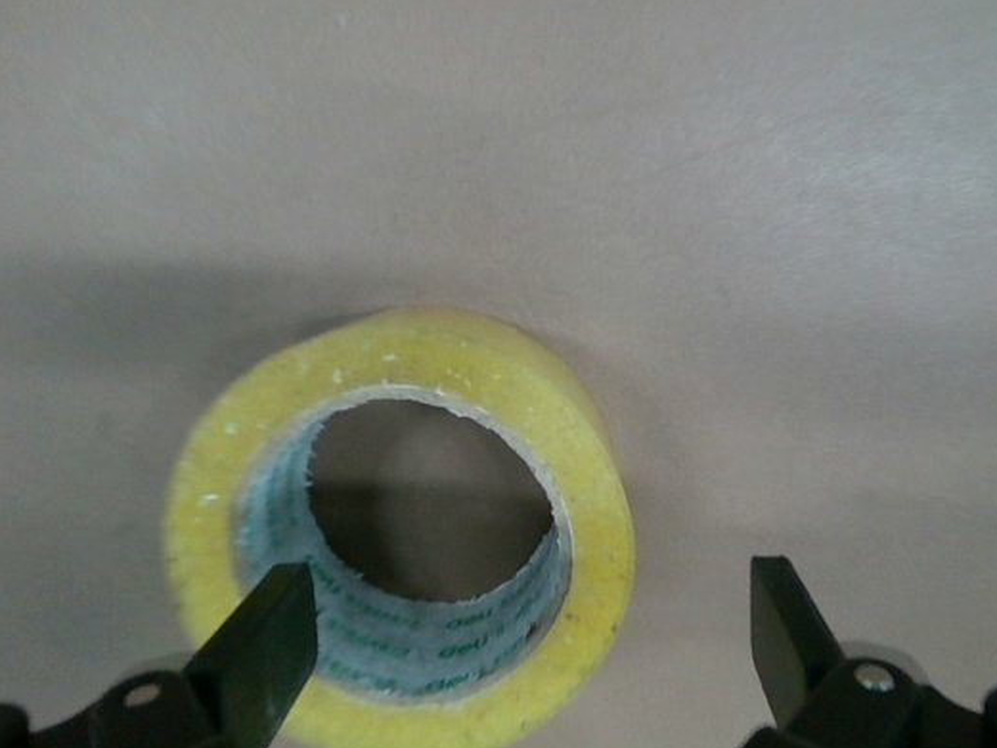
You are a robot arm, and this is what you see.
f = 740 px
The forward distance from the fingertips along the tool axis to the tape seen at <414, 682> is 1 inch.
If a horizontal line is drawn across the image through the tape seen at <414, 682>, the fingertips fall above it.
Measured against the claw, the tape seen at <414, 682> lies left.
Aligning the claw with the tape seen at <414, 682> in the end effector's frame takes 3.3 cm to the left and 4.2 cm down.
